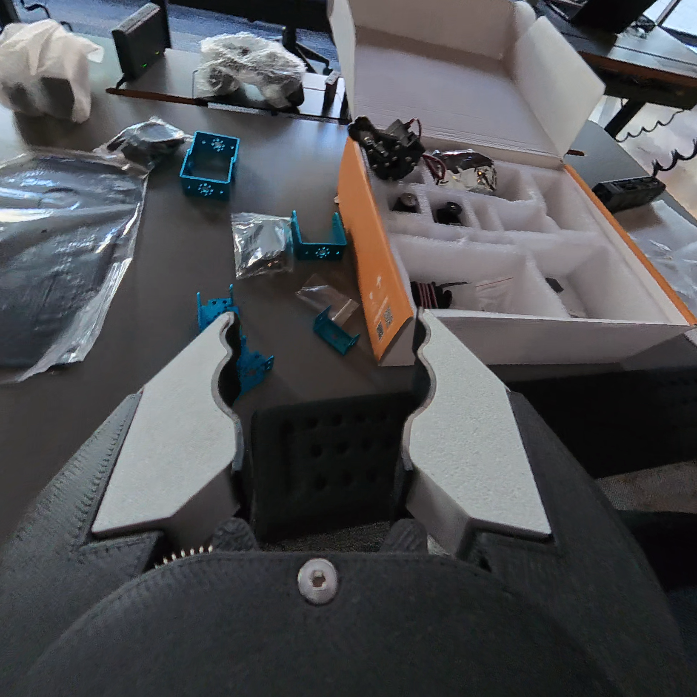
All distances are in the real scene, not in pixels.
Please determine how far apart point (495, 695) and point (50, 461) are. Reply in plain English.
The distance of point (495, 695) from point (50, 461) is about 12.1 in.

Is distance camera to point (50, 461) smaller than 5 in? True or false?
false

Assess if point (461, 9) is at a larger distance from the camera than point (495, 695). True or false?
true

Are the camera and point (632, 151) less than 54 in apart? True or false?
false

